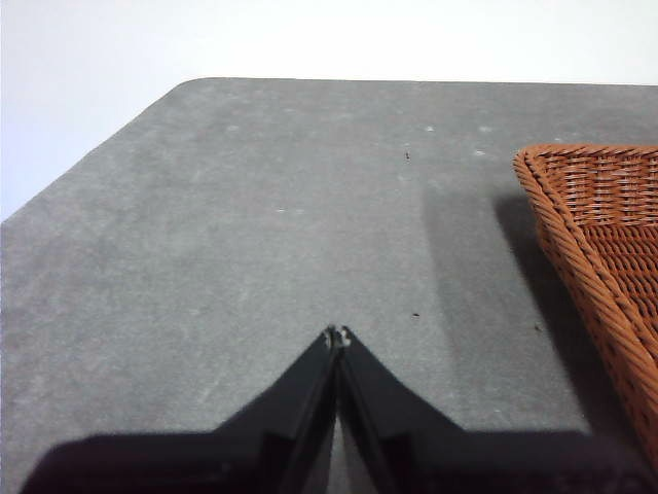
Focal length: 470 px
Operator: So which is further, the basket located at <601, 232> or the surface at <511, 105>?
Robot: The surface at <511, 105>
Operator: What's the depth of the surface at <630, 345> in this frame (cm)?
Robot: 19.3 cm
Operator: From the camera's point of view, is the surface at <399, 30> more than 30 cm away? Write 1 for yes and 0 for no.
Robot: 1
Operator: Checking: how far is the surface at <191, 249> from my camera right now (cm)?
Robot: 35.6 cm
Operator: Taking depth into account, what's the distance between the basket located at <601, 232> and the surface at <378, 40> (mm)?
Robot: 459 mm
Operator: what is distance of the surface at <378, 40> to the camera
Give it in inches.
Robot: 26.9 in
